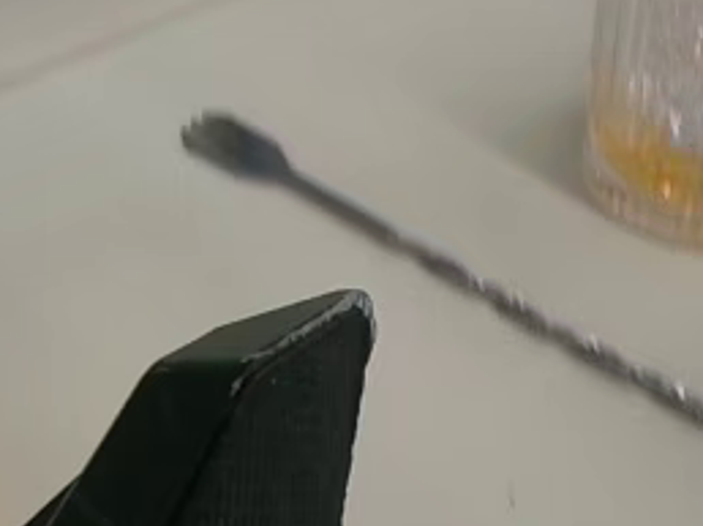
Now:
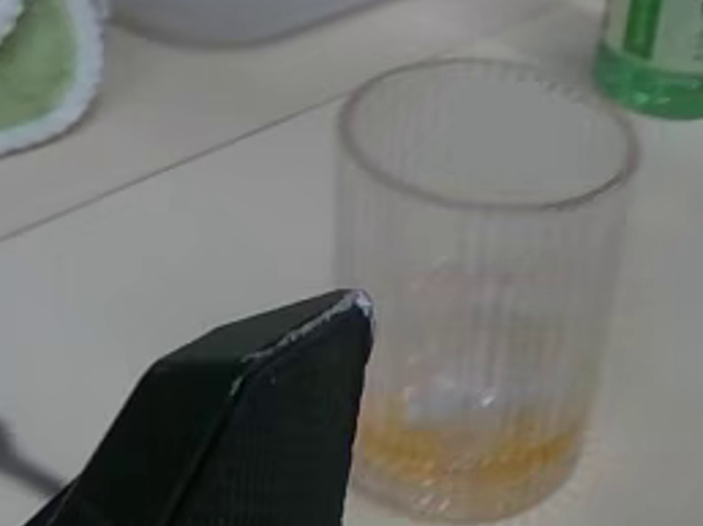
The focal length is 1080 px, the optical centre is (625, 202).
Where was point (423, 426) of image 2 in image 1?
[688, 153]
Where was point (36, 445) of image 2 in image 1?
[309, 164]
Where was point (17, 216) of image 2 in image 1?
out of view
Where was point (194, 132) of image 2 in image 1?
out of view
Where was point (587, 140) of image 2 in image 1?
out of view
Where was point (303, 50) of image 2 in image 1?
out of view
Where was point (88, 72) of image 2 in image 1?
out of view
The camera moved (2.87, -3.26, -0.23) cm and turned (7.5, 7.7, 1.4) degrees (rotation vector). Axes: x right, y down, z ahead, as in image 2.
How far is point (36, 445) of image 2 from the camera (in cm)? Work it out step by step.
In image 1: (309, 164)
Lens distortion: too large to triangulate
Depth by eye ≈ 27.1 cm
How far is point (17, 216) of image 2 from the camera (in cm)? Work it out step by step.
In image 1: out of view, so can't triangulate
Depth by eye ≈ 35.1 cm
